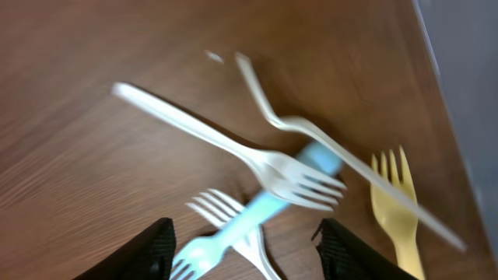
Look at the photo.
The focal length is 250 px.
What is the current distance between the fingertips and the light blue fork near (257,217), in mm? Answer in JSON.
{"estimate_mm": 76}
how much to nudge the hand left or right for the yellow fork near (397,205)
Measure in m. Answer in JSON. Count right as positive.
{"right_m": 0.091}
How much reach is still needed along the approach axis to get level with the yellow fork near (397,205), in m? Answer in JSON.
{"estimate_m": 0.050}
